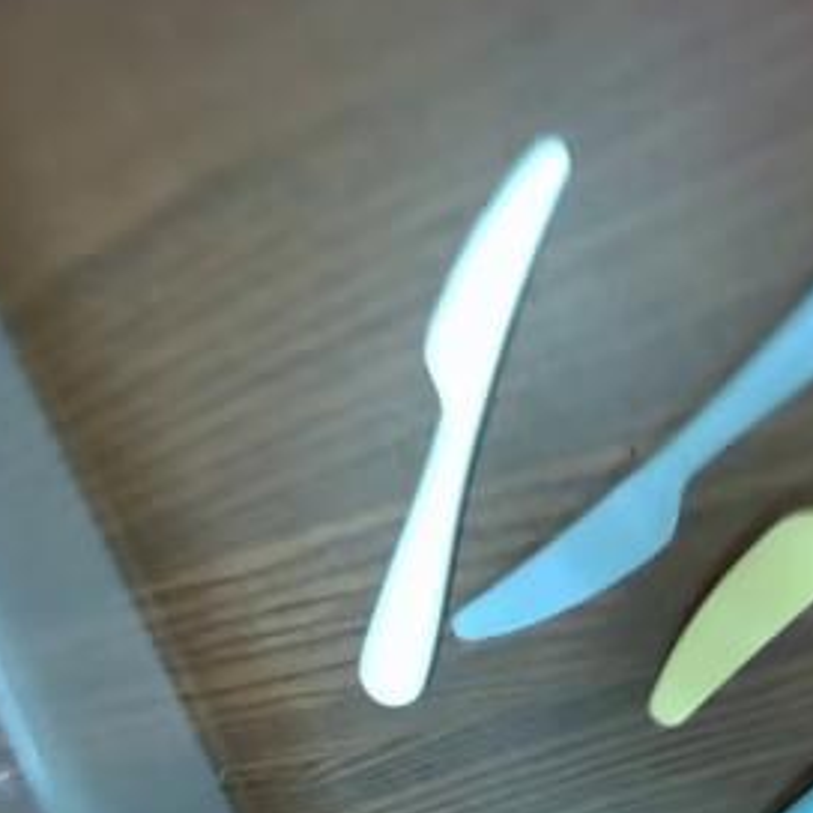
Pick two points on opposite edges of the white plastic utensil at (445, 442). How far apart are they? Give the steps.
Physical size ≈ 17.3 cm
Endpoints: (374, 697), (526, 153)
Size in the image = sqrt((526 - 374)^2 + (697 - 153)^2) = 565 px
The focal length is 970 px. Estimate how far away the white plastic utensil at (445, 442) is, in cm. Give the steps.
Distance = focal length * physical size / size in the image = 970 * 17.3 / 565 = 29.7 cm
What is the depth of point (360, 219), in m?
0.299
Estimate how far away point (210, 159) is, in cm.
31.0
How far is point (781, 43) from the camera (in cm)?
26.4
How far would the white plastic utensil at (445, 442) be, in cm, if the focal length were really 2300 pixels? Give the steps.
Distance = focal length * physical size / size in the image = 2300 * 17.3 / 565 = 70.4 cm
